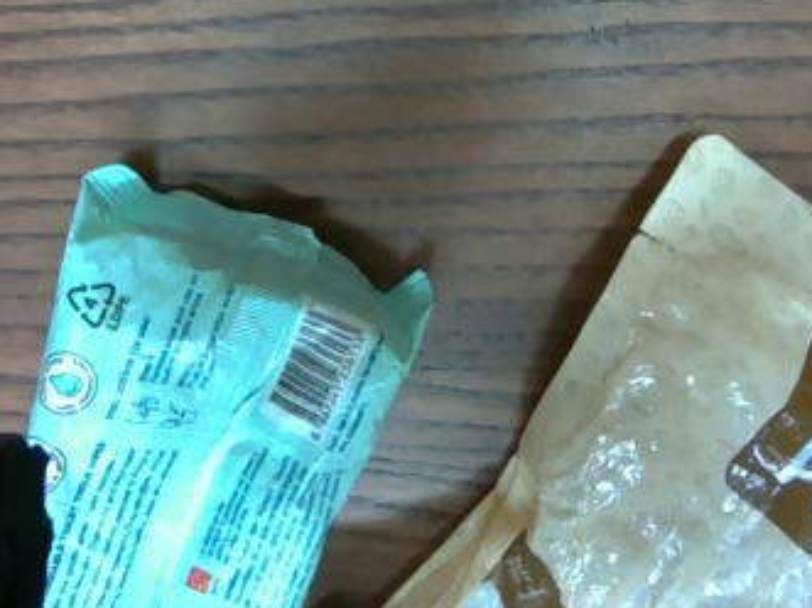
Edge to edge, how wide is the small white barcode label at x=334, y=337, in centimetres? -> approximately 1.4 cm
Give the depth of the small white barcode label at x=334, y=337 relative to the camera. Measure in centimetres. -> approximately 16.8 cm
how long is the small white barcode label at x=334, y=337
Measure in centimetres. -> approximately 2.8 cm
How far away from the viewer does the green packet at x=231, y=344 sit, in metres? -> approximately 0.166 m
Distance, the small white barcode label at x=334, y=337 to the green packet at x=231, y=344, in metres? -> approximately 0.021 m
